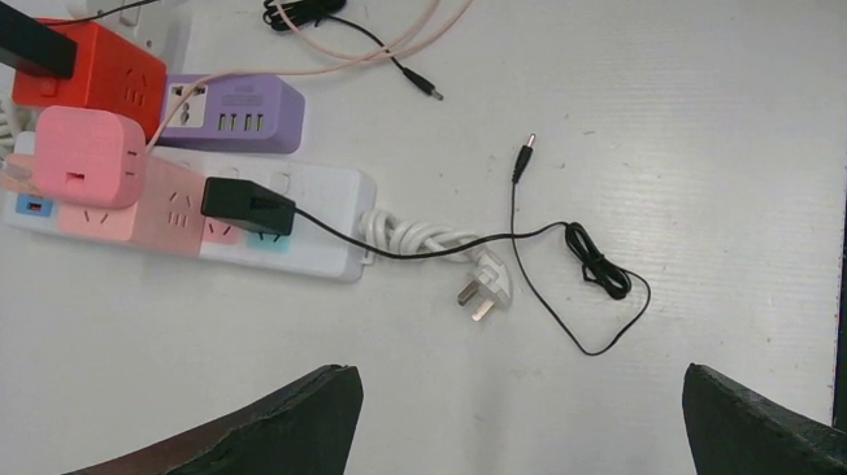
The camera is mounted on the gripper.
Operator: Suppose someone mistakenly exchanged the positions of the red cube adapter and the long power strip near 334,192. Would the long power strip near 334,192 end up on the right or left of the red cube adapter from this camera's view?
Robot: Left.
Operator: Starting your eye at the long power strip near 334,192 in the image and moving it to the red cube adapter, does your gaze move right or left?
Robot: Left.
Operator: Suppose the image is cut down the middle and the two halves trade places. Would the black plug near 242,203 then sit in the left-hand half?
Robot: No.
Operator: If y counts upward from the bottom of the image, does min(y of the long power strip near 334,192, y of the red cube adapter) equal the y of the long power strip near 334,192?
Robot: Yes.
